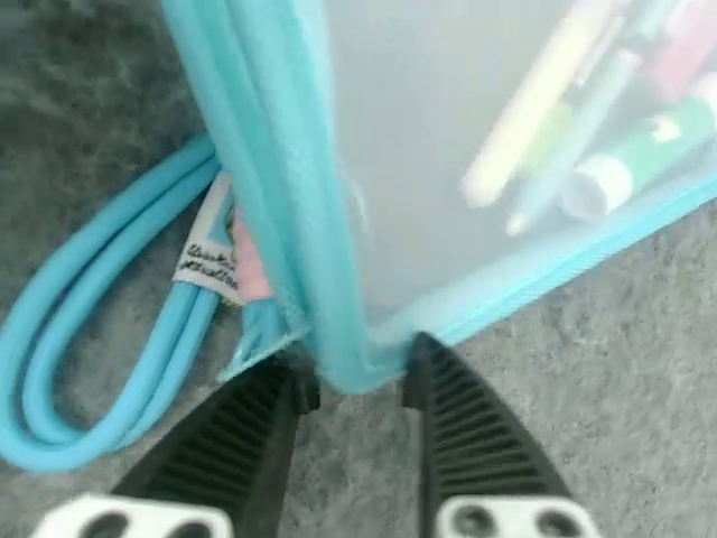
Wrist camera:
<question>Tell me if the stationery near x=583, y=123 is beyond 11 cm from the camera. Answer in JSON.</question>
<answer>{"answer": true}</answer>
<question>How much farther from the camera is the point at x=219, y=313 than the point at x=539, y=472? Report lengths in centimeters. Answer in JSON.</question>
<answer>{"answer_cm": 4.4}</answer>
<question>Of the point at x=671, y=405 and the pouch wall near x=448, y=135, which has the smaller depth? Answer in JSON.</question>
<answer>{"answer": "pouch wall near x=448, y=135"}</answer>
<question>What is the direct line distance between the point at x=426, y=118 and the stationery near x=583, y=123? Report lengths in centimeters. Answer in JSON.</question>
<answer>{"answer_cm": 6.5}</answer>
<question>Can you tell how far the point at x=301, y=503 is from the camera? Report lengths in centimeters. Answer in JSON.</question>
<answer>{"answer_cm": 14.7}</answer>
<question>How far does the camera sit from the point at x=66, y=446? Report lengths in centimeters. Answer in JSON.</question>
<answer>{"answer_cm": 11.2}</answer>
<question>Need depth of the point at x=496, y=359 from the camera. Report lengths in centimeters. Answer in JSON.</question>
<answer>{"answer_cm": 17.5}</answer>
